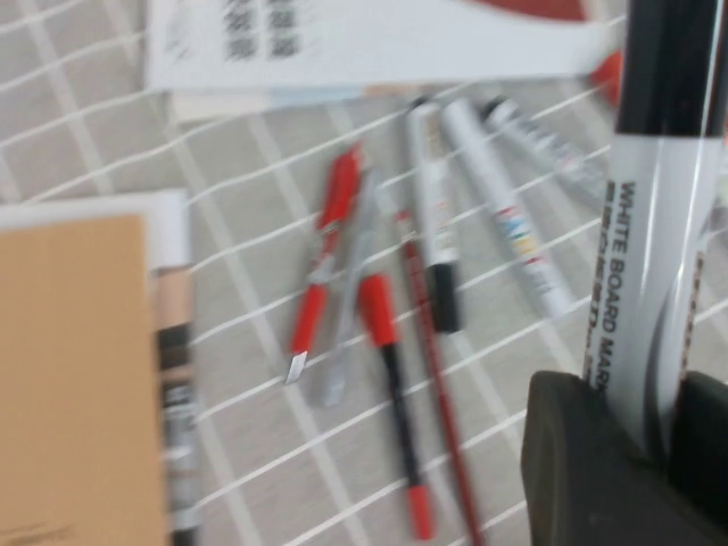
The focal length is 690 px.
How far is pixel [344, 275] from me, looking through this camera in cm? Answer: Depth: 39.2 cm.
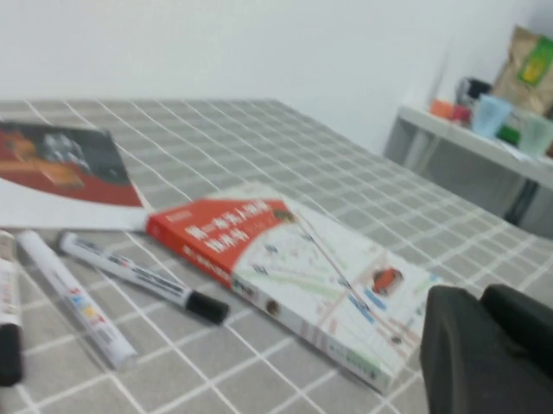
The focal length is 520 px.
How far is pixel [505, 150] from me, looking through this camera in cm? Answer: Depth: 121.7 cm.
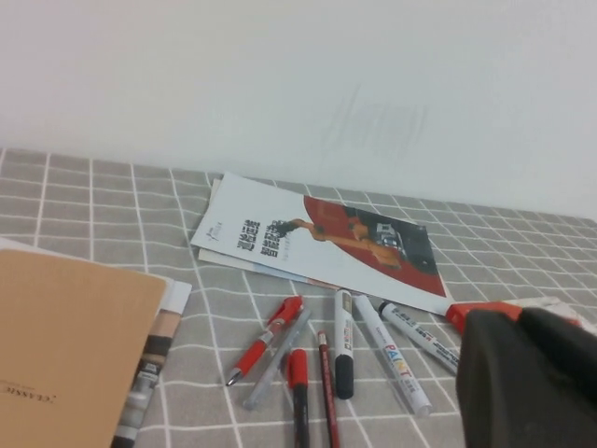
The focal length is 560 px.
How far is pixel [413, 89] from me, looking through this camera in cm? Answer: Depth: 78.7 cm.
